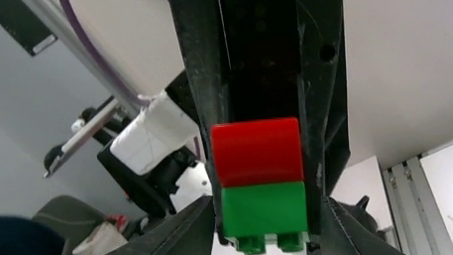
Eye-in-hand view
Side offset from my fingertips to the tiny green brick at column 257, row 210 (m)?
0.003 left
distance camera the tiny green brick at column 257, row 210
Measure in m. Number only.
0.147
